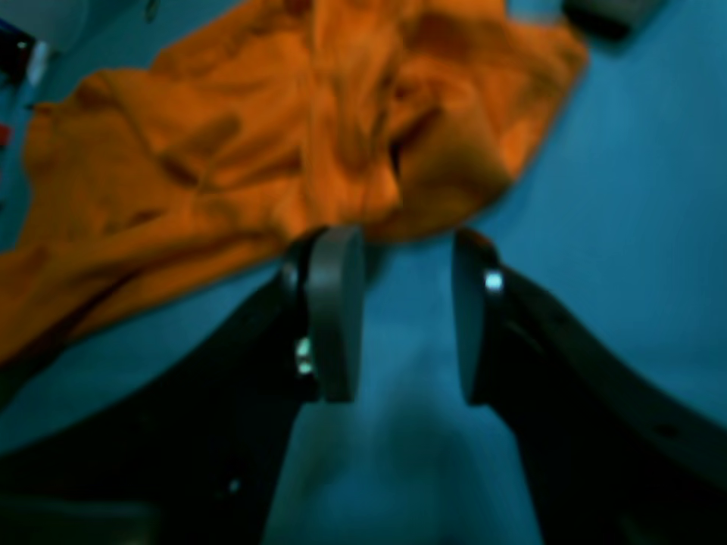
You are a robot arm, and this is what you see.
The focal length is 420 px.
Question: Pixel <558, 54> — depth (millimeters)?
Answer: 168 millimeters

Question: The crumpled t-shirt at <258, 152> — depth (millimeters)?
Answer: 257 millimeters

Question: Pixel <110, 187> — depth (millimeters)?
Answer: 388 millimeters

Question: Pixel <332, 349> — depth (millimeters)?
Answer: 90 millimeters

